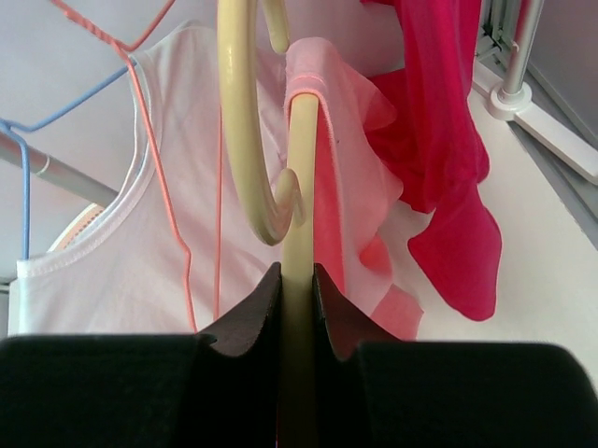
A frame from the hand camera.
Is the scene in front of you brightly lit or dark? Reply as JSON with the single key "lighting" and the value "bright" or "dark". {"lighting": "bright"}
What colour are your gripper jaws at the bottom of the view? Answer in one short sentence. They are black.
whats closer to the camera point 201,156 or the cream bar @ 297,308 Looking at point 201,156 and the cream bar @ 297,308, the camera sits closer to the cream bar @ 297,308.
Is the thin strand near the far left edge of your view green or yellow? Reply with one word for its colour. Blue
